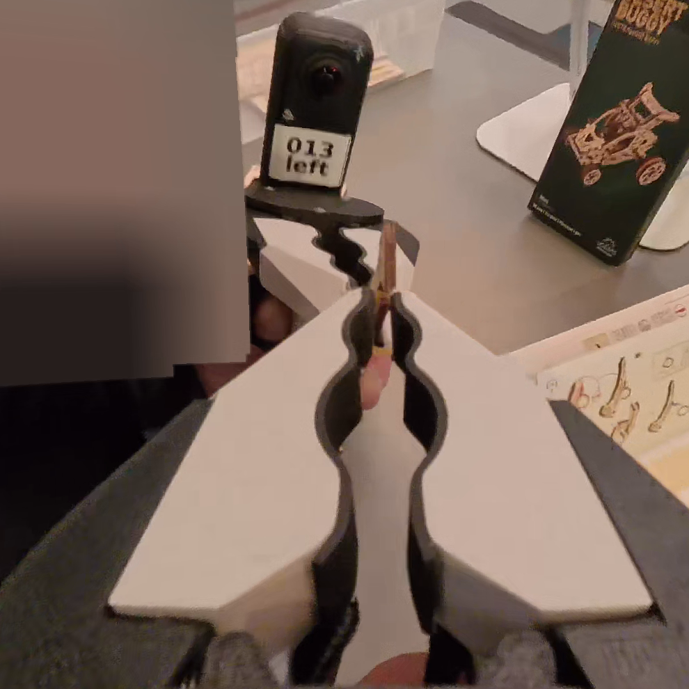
Okay, the spot at (x=446, y=662) versus the spot at (x=432, y=70): which one's closer to the camera?

The spot at (x=446, y=662)

Okay, the spot at (x=26, y=546) versus the spot at (x=502, y=520): which one's closer to the camera?

The spot at (x=502, y=520)

Okay, the spot at (x=160, y=438) versus the spot at (x=347, y=118): which one's closer to the camera?

The spot at (x=160, y=438)

Camera-to-spot at (x=687, y=446) range, in m? Round it.

0.34 m

Compute the norm of the vector from the spot at (x=347, y=118) to the spot at (x=687, y=446). Measure in m. Round it.

0.28 m

